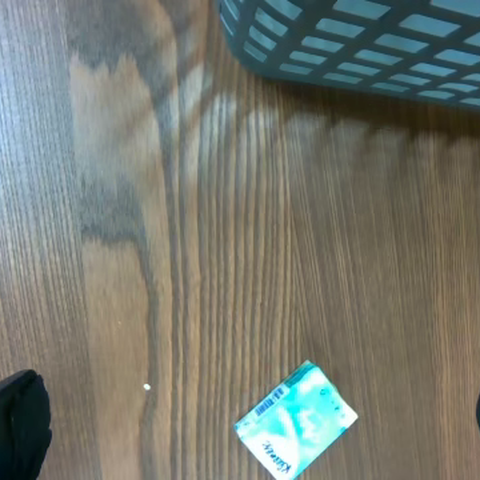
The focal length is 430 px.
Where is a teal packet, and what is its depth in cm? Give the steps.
Location: (299, 419)
Endpoints: (270, 394), (322, 451)
Size in pixels = √((322 - 270)² + (451 - 394)²) = 77 px
Physical size ≈ 5.5 cm
Depth = focal length · physical size / size in pixels = 430 · 5.5 / 77 = 30.7 cm
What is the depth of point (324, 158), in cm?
34.2
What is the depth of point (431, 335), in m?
0.366
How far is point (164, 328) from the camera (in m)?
0.309
